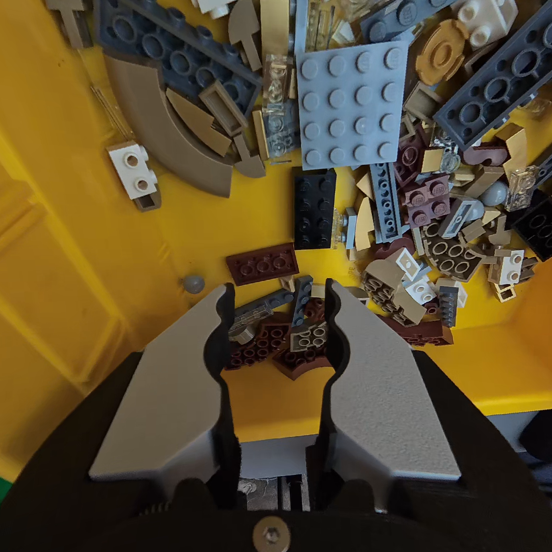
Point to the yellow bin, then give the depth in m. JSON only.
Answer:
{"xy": [2, 220], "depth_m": 0.076}

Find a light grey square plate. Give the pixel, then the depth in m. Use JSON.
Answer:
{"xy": [351, 107], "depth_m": 0.107}

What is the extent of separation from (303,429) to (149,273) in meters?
0.112

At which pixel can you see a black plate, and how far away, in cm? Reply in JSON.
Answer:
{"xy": [314, 210], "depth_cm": 13.3}

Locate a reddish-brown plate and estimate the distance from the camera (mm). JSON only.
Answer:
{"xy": [262, 263], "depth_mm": 155}

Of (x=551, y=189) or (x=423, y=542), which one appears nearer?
(x=423, y=542)

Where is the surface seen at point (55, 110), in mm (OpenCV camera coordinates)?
(-61, -44, 96)

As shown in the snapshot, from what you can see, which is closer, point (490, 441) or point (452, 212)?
point (490, 441)

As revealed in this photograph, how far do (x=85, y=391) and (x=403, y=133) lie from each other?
13.2 centimetres

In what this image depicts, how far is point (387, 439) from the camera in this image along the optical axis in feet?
0.211

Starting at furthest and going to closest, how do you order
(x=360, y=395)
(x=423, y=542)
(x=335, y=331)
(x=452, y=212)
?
(x=452, y=212)
(x=335, y=331)
(x=360, y=395)
(x=423, y=542)

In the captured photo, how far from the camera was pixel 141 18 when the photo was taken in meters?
0.102

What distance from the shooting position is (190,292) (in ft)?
0.527

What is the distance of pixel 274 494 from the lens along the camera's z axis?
2195 millimetres

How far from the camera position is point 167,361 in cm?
8.8

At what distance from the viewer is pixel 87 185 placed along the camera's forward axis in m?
0.104

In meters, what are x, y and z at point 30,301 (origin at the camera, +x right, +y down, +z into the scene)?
(-0.060, 0.007, 0.079)

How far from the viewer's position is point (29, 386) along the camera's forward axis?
7.5cm

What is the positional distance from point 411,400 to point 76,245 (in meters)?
0.100

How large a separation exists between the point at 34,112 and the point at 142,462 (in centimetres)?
9.0

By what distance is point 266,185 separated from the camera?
13.6cm
